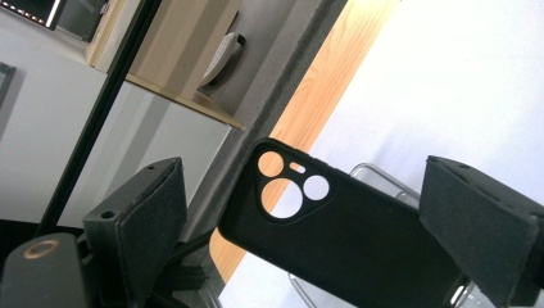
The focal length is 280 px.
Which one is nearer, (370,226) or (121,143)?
(370,226)

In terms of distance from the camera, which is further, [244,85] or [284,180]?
[244,85]

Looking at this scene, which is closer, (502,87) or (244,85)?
(502,87)

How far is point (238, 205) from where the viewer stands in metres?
0.20

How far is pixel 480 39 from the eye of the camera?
0.733 feet

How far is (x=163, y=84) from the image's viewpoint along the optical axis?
1188mm

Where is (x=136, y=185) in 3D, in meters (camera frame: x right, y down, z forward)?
(-0.037, 0.009, 0.075)

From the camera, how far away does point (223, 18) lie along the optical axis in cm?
120.4

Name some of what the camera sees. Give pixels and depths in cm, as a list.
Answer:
- black rubbery phone case [340,241]: 18.9 cm

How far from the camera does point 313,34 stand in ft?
4.30

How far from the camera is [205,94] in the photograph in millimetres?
1876

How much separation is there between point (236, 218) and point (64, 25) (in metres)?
1.83

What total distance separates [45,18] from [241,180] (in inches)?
58.53

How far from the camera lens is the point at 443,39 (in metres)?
0.24

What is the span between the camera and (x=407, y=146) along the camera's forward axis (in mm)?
241

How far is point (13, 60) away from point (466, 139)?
47.98 inches

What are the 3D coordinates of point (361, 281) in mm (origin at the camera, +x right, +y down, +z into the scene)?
(61, 88, 190)

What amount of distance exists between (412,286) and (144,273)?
0.18m
